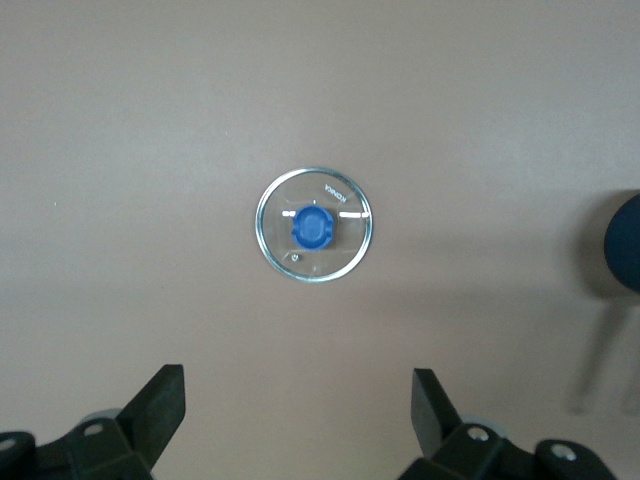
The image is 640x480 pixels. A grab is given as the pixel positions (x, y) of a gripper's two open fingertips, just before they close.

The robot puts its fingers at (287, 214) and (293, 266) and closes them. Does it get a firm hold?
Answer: No

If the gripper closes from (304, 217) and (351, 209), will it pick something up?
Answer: No

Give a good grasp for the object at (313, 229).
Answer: [[291, 207], [334, 245]]

